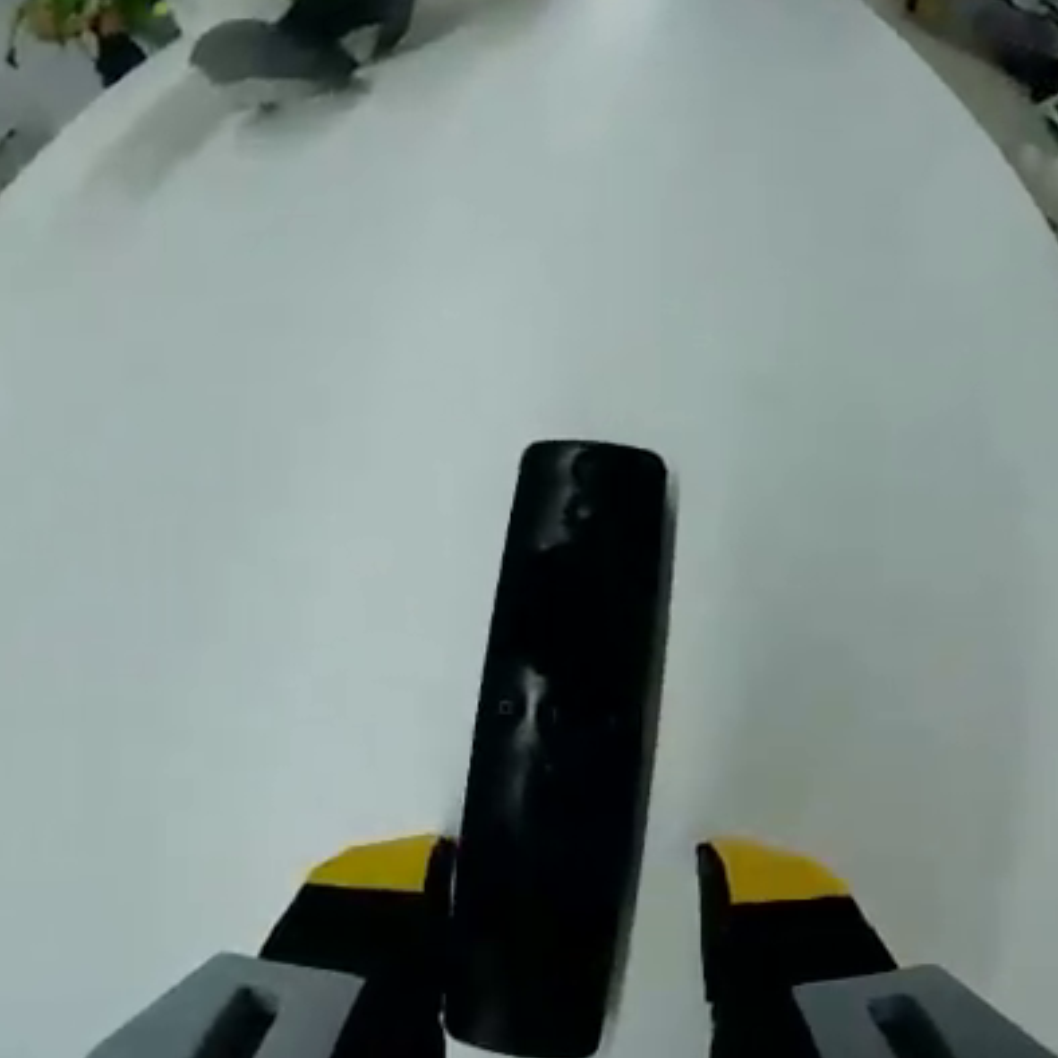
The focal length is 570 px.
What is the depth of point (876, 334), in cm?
16.9
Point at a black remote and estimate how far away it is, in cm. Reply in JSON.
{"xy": [549, 836], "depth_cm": 10.2}
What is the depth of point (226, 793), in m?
0.12
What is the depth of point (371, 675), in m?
0.14
